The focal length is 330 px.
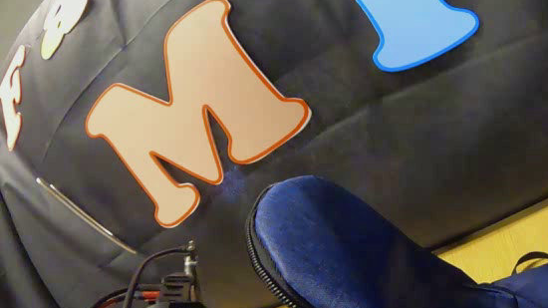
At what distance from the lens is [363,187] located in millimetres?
500

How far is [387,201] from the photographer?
495mm

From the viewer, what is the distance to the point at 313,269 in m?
0.125

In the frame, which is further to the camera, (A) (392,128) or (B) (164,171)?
(B) (164,171)

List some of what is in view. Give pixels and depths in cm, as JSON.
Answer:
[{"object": "black cloth wall", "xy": [518, 86], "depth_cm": 36.4}]

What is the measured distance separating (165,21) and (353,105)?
388 mm

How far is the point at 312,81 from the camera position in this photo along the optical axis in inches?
18.67

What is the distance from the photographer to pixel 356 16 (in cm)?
42.7

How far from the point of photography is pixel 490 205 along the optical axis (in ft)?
1.460

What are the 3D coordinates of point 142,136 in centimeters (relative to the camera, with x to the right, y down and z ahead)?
(-24.9, -4.6, 56.1)

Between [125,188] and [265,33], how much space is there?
0.432 meters

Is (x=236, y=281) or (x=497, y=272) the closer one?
(x=497, y=272)

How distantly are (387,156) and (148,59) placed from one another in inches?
18.49

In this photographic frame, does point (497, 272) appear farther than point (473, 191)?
No

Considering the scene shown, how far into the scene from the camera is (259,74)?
49.3 cm

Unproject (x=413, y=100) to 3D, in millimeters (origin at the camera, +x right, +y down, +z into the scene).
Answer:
(199, -96, 433)

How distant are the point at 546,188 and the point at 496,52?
296mm

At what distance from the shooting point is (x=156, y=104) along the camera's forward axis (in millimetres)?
541
